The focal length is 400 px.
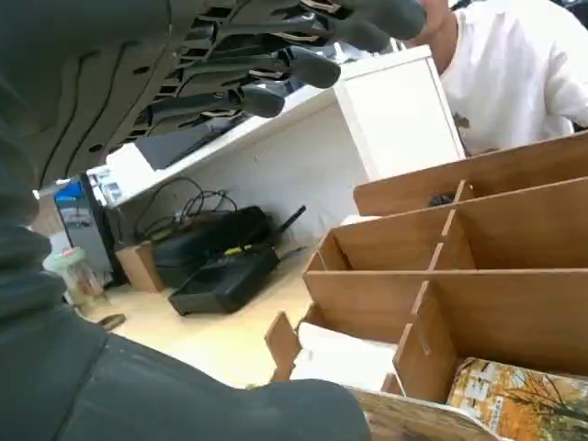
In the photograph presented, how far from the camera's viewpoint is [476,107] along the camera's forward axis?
0.79m

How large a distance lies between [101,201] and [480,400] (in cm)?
115.6

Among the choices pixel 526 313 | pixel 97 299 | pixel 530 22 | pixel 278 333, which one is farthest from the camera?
pixel 97 299

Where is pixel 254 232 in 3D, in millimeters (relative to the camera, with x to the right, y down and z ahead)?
(-81, 26, 841)

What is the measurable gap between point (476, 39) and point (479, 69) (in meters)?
0.06

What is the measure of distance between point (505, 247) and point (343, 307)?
0.348ft

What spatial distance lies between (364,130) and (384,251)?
199 mm

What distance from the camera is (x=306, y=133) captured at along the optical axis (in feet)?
2.46

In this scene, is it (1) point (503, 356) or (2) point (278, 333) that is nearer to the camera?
(1) point (503, 356)

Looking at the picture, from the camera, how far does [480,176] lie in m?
0.23

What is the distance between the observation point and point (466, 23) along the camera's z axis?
29.70 inches

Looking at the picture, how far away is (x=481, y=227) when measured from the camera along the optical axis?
8.57 inches

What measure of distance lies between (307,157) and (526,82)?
1.455 feet

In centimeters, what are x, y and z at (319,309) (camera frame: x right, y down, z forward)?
(1.8, 6.2, 27.8)

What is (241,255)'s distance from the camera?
688mm

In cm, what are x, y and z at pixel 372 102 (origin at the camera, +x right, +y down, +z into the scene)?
(9.0, -13.4, 44.5)

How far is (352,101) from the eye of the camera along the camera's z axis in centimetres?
42.4

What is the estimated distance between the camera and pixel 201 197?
3.388 ft

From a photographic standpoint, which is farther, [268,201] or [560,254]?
[268,201]

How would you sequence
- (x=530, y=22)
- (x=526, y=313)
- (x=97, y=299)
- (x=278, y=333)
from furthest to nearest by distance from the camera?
(x=97, y=299) → (x=530, y=22) → (x=278, y=333) → (x=526, y=313)

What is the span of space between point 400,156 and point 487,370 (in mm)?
321

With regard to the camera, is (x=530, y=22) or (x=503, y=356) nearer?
(x=503, y=356)

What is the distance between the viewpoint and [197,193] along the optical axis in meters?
1.04
